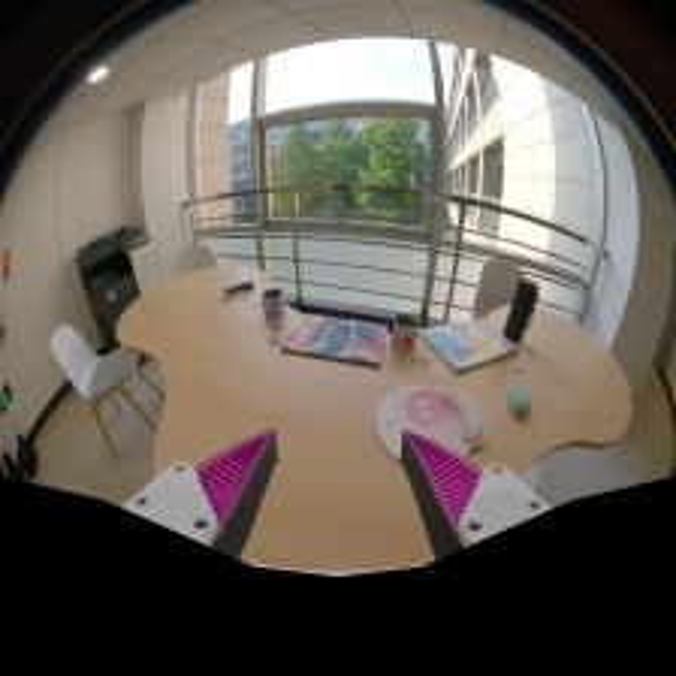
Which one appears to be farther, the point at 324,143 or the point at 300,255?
the point at 300,255

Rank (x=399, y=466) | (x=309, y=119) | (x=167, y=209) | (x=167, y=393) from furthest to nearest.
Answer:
(x=167, y=209) > (x=309, y=119) > (x=167, y=393) > (x=399, y=466)

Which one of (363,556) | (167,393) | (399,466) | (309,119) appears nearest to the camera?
(363,556)

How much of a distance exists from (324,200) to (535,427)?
6.714ft

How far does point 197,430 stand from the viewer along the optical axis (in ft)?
1.643

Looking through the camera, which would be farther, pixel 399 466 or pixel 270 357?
pixel 270 357

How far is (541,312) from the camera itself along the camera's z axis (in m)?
0.954

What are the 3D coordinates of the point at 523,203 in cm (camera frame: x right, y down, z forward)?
(143.0, -103.0, 144.7)

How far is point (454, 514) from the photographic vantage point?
7.2 centimetres

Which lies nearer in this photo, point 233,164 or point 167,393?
point 167,393

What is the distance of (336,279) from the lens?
7.334 ft

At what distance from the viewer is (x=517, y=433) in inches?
18.52

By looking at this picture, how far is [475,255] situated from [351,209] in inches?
40.17

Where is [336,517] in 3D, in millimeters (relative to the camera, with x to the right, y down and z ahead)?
(-3, 298, 362)

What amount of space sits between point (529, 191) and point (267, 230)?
231.5 centimetres

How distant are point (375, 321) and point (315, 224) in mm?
957

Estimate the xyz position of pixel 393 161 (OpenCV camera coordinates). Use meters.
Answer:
(0.408, -1.292, 1.597)

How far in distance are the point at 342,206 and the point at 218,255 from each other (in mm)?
1382

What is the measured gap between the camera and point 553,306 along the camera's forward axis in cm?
168.8

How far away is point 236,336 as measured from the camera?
803 mm

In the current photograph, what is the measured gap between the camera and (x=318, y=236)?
208.6 cm

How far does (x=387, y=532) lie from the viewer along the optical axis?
334 millimetres

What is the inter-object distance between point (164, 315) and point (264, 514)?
3.059 ft
